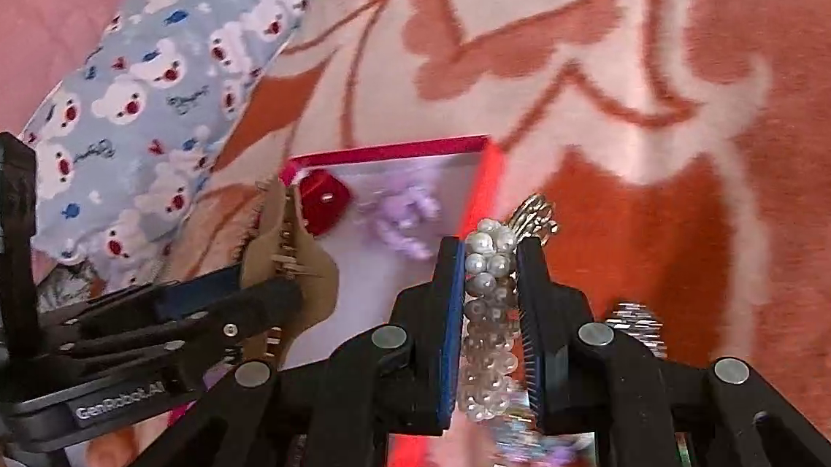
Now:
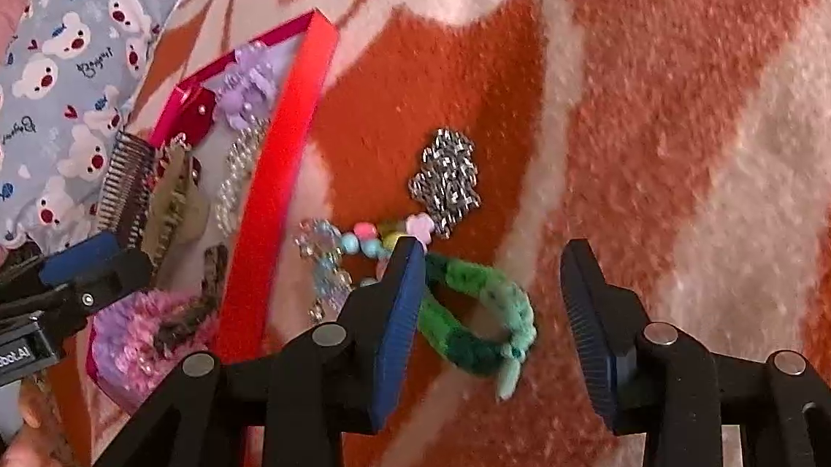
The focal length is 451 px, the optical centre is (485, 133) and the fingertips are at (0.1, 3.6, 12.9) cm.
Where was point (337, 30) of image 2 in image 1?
[501, 155]
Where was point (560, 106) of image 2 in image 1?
[748, 304]
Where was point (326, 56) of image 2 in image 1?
[495, 187]
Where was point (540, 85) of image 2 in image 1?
[726, 277]
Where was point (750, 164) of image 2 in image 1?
out of view
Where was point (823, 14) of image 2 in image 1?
out of view
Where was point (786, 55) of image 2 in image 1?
out of view
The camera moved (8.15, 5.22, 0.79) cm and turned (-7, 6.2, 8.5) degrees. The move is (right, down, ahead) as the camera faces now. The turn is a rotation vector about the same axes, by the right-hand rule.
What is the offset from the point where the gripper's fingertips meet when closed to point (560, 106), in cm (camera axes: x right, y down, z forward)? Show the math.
Same point in image 1: (748, 304)
Lens distortion: too large to triangulate
Depth ~ 18.9 cm
Right of the camera = (x - centre x) * depth / focal length = (560 - 485) * 18.9 / 451 = 3.1 cm
Down from the camera = (y - centre y) * depth / focal length = (106 - 133) * 18.9 / 451 = -1.1 cm
From the fingertips = (right, down, depth) - fingertips = (3.1, -1.1, 18.9) - (0.1, 3.6, 12.9) = (3.0, -4.7, 6.0) cm
Between the fingers? no
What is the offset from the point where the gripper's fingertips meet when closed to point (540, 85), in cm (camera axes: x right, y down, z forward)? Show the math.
Same point in image 1: (726, 277)
Lens distortion: too large to triangulate
Depth ~ 20.4 cm
Right of the camera = (x - centre x) * depth / focal length = (540 - 485) * 20.4 / 451 = 2.5 cm
Down from the camera = (y - centre y) * depth / focal length = (85 - 133) * 20.4 / 451 = -2.2 cm
From the fingertips = (right, down, depth) - fingertips = (2.5, -2.2, 20.4) - (0.1, 3.6, 12.9) = (2.4, -5.8, 7.5) cm
Between the fingers? no
